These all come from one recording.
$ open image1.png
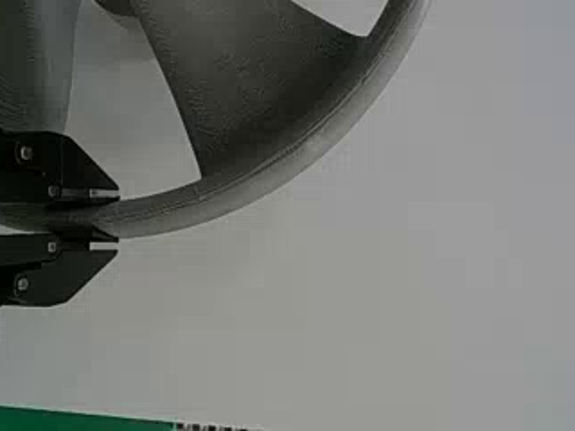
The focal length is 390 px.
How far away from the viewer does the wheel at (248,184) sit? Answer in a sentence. The z-distance from the camera to the wheel at (248,184) is 0.135m.
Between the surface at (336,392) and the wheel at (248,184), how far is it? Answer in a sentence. Between the wheel at (248,184) and the surface at (336,392), the distance is 0.208m.
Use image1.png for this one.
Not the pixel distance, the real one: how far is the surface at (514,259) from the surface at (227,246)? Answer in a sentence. The direct distance between the surface at (514,259) and the surface at (227,246) works out to 0.205m.
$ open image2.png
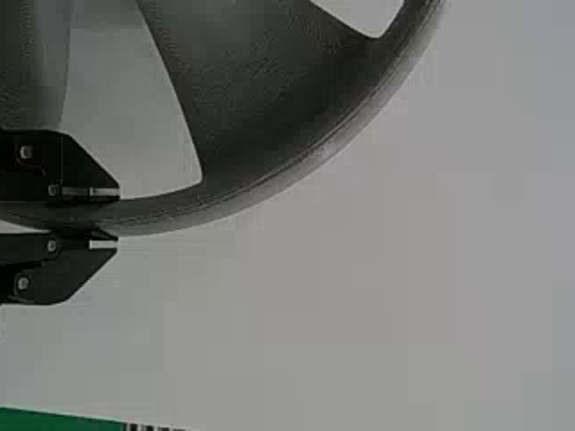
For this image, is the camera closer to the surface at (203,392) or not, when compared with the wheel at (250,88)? Nope.
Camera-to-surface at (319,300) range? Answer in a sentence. The surface at (319,300) has a depth from the camera of 0.266m.
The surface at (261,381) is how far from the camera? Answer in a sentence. In camera coordinates, the surface at (261,381) has a depth of 0.270m.
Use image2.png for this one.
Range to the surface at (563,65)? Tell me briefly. Measured from the camera, the surface at (563,65) is 0.258m away.
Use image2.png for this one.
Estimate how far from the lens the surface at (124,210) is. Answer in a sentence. The estimated depth of the surface at (124,210) from the camera is 0.138m.
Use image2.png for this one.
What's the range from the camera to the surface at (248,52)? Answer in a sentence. The range from the camera to the surface at (248,52) is 0.155m.
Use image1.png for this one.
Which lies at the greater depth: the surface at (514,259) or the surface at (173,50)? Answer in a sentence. Between the surface at (514,259) and the surface at (173,50), the more distant from the lens is the surface at (514,259).
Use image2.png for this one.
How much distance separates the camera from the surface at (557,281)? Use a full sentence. The camera's distance to the surface at (557,281) comes out to 0.275m.
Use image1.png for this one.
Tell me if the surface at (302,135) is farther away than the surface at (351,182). Nope.
